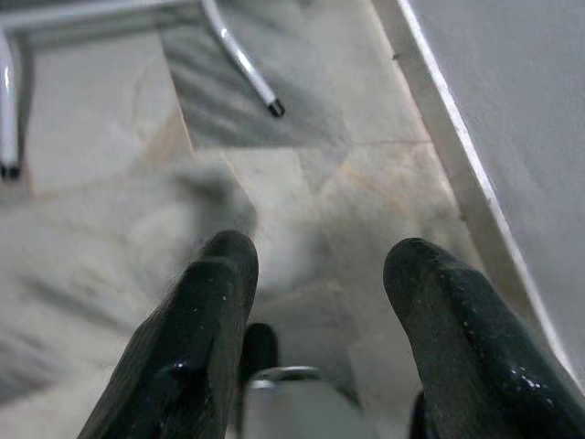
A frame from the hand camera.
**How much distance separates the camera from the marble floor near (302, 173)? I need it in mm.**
737

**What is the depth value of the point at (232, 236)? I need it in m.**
0.092

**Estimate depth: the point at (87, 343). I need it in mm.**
620

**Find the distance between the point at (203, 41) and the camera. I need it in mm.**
784

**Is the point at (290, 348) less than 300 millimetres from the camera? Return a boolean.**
false

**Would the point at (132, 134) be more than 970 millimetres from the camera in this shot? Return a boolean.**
false

